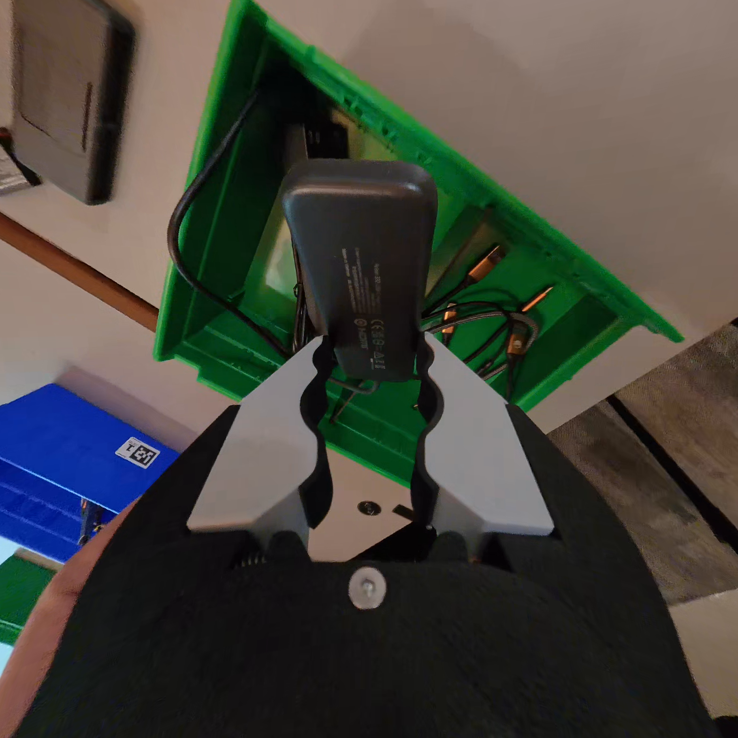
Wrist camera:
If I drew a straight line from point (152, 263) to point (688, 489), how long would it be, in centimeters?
roughly 104.1cm
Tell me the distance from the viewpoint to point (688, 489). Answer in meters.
roughly 0.679m
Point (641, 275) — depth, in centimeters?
roughly 25.9cm
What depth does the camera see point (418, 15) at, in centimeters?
roughly 19.7cm
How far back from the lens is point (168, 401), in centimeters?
roughly 39.6cm
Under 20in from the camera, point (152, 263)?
yes
